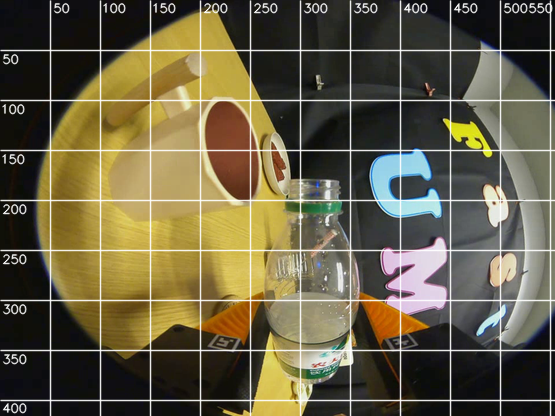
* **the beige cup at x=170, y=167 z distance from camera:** 81 mm
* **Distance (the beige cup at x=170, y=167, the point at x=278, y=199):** 466 mm
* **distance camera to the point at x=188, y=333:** 69 mm
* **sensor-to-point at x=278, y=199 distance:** 544 mm
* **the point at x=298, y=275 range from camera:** 94 mm
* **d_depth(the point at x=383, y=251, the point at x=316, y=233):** 489 mm
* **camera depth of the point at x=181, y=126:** 73 mm
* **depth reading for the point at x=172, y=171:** 83 mm
